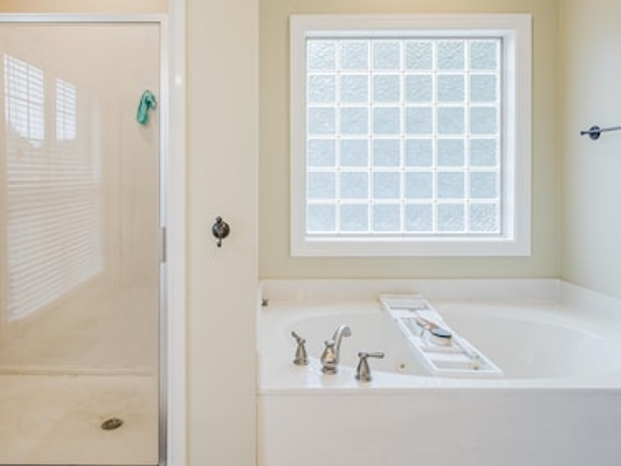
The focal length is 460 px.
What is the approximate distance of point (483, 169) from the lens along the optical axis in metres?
2.65

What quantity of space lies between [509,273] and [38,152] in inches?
94.1

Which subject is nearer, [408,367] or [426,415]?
[426,415]

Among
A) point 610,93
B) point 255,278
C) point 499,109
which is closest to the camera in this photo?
point 255,278

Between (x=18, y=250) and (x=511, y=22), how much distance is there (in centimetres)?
263

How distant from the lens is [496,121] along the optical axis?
2.61 m

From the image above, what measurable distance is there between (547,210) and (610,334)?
0.72 metres

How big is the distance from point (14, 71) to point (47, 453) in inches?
56.0

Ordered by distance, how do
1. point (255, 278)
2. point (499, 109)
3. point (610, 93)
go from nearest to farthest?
point (255, 278)
point (610, 93)
point (499, 109)

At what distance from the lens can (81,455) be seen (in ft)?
5.59

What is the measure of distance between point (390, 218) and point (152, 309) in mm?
1481

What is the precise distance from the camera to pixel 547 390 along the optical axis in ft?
5.42

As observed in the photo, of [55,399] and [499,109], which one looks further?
[499,109]

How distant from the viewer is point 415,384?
5.40 ft

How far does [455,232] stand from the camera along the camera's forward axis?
8.77 ft

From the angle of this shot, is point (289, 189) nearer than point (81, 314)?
No

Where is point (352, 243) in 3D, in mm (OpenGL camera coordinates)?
(223, -47, -2528)

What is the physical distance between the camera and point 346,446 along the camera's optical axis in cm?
163

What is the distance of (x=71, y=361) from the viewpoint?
1.83 metres

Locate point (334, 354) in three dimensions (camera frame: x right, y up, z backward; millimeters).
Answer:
(83, -441, -1758)

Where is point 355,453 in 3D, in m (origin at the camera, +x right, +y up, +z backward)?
(0.15, -0.73, -1.64)

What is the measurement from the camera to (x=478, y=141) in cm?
263

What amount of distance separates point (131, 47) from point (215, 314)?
1021mm
